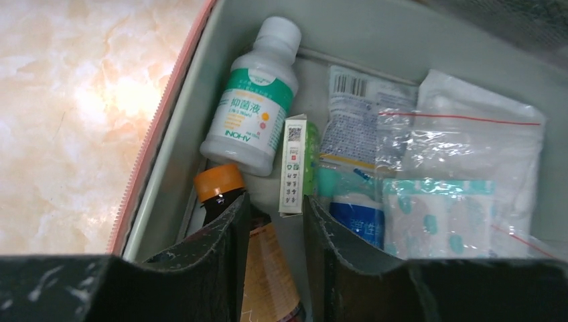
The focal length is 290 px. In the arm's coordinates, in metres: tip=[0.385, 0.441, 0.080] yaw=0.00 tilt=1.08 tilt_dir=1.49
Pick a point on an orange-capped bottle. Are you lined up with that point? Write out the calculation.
Orange-capped bottle: pixel (220, 182)
Going straight down, the gripper lands at: (266, 208)
Offset right in the image ≈ -0.029 m
Offset up in the image ≈ 0.011 m
Image right, in the arm's axes = (cos(yaw), sin(yaw)) = (cos(0.00), sin(0.00)) = (1.000, 0.000)
Image up, in the arm's axes = (-sin(yaw), cos(yaw)) = (0.000, 1.000)
Move = offset right × image right + offset up × image up = -0.029 × (1.000, 0.000) + 0.011 × (0.000, 1.000) = (-0.029, 0.011) m
Target = tip + move = (0.385, 0.441) + (-0.029, 0.011) = (0.356, 0.452) m
Distance to move = √((-0.029)² + 0.011²) = 0.031 m
Lined up (within 0.02 m)? 0.031 ≥ 0.02, so no
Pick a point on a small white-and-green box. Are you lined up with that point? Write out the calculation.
Small white-and-green box: pixel (292, 164)
Going straight down, the gripper lands at: (266, 208)
Offset right in the image ≈ 0.012 m
Offset up in the image ≈ 0.024 m
Image right, in the arm's axes = (cos(yaw), sin(yaw)) = (cos(0.00), sin(0.00)) = (1.000, 0.000)
Image up, in the arm's axes = (-sin(yaw), cos(yaw)) = (0.000, 1.000)
Move = offset right × image right + offset up × image up = 0.012 × (1.000, 0.000) + 0.024 × (0.000, 1.000) = (0.012, 0.024) m
Target = tip + move = (0.385, 0.441) + (0.012, 0.024) = (0.397, 0.465) m
Distance to move = √(0.012² + 0.024²) = 0.027 m
Lined up (within 0.02 m)? 0.027 ≥ 0.02, so no
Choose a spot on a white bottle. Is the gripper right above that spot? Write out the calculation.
White bottle: pixel (251, 100)
Going straight down, the gripper lands at: (266, 208)
Offset right in the image ≈ -0.014 m
Offset up in the image ≈ 0.058 m
Image right, in the arm's axes = (cos(yaw), sin(yaw)) = (cos(0.00), sin(0.00)) = (1.000, 0.000)
Image up, in the arm's axes = (-sin(yaw), cos(yaw)) = (0.000, 1.000)
Move = offset right × image right + offset up × image up = -0.014 × (1.000, 0.000) + 0.058 × (0.000, 1.000) = (-0.014, 0.058) m
Target = tip + move = (0.385, 0.441) + (-0.014, 0.058) = (0.371, 0.499) m
Distance to move = √((-0.014)² + 0.058²) = 0.060 m
Lined up (within 0.02 m)? 0.060 ≥ 0.02, so no
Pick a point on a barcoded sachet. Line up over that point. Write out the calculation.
Barcoded sachet: pixel (347, 114)
Going straight down, the gripper lands at: (266, 208)
Offset right in the image ≈ 0.055 m
Offset up in the image ≈ 0.065 m
Image right, in the arm's axes = (cos(yaw), sin(yaw)) = (cos(0.00), sin(0.00)) = (1.000, 0.000)
Image up, in the arm's axes = (-sin(yaw), cos(yaw)) = (0.000, 1.000)
Move = offset right × image right + offset up × image up = 0.055 × (1.000, 0.000) + 0.065 × (0.000, 1.000) = (0.055, 0.065) m
Target = tip + move = (0.385, 0.441) + (0.055, 0.065) = (0.440, 0.506) m
Distance to move = √(0.055² + 0.065²) = 0.085 m
Lined up before moving (within 0.02 m)? 0.085 ≥ 0.02, so no
